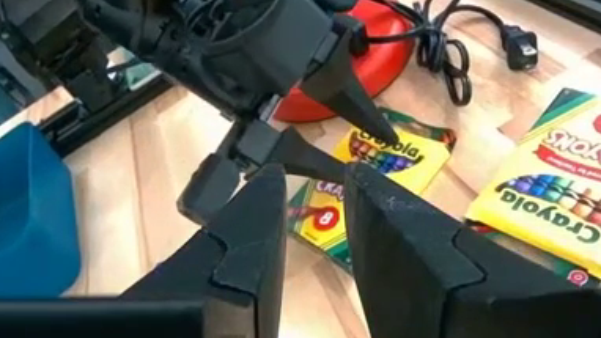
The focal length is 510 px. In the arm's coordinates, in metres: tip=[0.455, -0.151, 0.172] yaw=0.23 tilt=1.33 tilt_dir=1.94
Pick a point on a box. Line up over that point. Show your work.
Box: at (317, 222)
Spot straight below the gripper: below the image
Error right in the image ≈ -0.068 m
Error up in the image ≈ 0.139 m
Image right, in the arm's axes = (cos(yaw), sin(yaw)) = (cos(0.23), sin(0.23)) = (0.974, 0.228)
Image up, in the arm's axes = (-sin(yaw), cos(yaw)) = (-0.228, 0.974)
Move = error right * image right + error up * image up = -0.068 * (0.974, 0.228) + 0.139 * (-0.228, 0.974) = (-0.098, 0.120) m
Goal = tip + move = (0.455, -0.151) + (-0.098, 0.120) = (0.357, -0.031) m
Length of the move = sqrt((-0.098)^2 + 0.120^2) = 0.155 m
Lined up before the move (within 0.02 m)? 0.155 >= 0.02, so no
